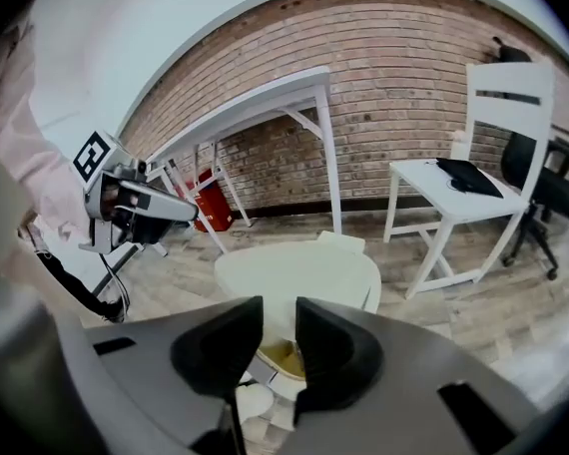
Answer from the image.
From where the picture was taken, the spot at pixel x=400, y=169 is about 17.5 inches away.
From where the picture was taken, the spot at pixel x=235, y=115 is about 15.7 inches away.
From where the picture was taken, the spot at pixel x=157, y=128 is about 38.7 inches away.
